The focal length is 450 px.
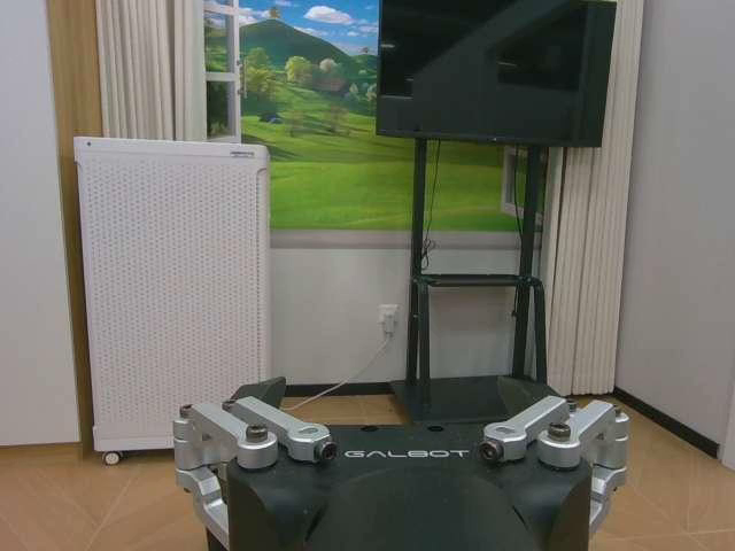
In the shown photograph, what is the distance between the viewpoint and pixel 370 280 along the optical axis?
2.057 metres

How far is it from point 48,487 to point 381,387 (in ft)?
4.278

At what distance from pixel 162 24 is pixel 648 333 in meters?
2.314

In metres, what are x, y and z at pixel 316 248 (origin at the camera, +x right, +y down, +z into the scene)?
(-0.234, -0.149, 1.999)

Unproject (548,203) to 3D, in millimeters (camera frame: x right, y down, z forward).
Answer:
(807, -355, 2030)

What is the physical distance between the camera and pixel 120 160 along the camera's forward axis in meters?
1.345

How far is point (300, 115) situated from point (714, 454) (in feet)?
6.798

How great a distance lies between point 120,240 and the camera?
1382 mm

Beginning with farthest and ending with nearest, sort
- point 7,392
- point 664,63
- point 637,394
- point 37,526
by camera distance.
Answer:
point 637,394
point 664,63
point 7,392
point 37,526

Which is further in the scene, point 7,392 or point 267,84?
point 267,84

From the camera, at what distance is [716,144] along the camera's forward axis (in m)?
1.635

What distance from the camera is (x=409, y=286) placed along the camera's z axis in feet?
6.431

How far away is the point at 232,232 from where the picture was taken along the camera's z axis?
1429 millimetres

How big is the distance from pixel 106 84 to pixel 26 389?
1.095m

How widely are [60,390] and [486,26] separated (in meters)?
1.978

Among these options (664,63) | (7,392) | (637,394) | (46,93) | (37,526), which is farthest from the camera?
(637,394)

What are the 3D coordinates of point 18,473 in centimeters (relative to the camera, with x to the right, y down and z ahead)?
(-112.2, 61.2, 143.4)

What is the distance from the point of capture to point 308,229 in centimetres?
198.0

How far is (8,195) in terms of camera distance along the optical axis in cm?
134.1

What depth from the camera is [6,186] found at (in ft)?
4.385

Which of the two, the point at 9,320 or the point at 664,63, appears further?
the point at 664,63

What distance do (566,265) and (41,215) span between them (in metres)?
1.999

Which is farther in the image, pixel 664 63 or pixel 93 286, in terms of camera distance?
pixel 664 63
